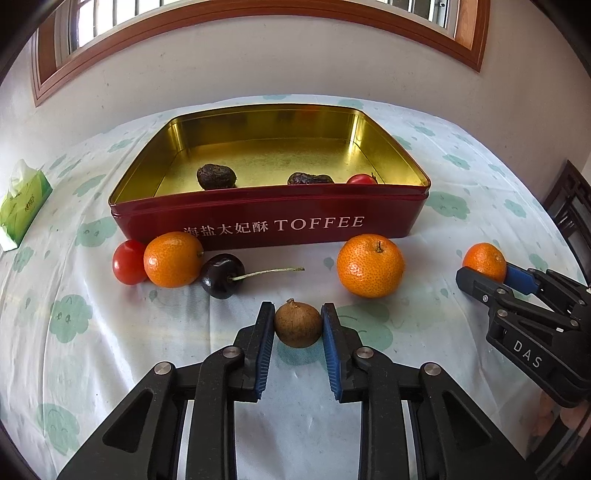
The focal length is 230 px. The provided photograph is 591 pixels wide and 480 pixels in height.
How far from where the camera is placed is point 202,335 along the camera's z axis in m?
0.12

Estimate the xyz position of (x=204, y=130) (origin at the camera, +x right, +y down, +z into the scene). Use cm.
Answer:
(-11.6, -14.9, 23.8)

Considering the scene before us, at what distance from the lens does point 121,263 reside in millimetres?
118

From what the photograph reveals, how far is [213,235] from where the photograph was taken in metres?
0.14

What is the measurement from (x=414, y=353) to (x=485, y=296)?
0.213 ft

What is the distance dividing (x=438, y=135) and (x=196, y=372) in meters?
0.53

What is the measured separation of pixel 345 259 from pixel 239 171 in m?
0.15

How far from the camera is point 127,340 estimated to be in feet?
0.35

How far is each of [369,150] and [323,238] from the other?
0.481 ft

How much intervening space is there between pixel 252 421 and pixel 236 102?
1.605 feet

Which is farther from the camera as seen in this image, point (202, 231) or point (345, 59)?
point (345, 59)

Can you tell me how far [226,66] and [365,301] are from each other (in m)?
0.61

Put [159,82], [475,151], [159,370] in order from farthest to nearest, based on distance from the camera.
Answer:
[159,82] > [475,151] > [159,370]

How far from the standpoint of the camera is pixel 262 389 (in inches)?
2.79

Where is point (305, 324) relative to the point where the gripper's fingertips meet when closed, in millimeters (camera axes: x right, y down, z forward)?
(4, 1, -25)

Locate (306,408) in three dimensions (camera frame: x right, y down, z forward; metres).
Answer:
(0.004, 0.081, 0.096)

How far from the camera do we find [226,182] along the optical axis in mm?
180

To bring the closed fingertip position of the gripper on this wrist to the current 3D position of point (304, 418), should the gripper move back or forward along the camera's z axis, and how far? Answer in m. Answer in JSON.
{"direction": "back", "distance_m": 0.038}

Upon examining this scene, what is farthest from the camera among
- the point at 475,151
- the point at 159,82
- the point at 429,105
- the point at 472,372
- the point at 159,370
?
the point at 429,105

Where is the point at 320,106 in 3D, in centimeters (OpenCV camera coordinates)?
(2.7, -17.5, 23.6)

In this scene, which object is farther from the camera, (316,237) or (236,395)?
(316,237)

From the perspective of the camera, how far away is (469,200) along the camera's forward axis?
0.728ft

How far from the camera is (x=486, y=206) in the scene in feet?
0.73

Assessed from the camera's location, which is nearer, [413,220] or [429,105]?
[413,220]

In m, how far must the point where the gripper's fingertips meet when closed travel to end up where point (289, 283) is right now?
0.02

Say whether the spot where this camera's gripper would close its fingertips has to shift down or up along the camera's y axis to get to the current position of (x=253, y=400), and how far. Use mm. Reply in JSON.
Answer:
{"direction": "down", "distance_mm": 17}

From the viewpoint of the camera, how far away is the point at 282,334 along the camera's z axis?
0.351ft
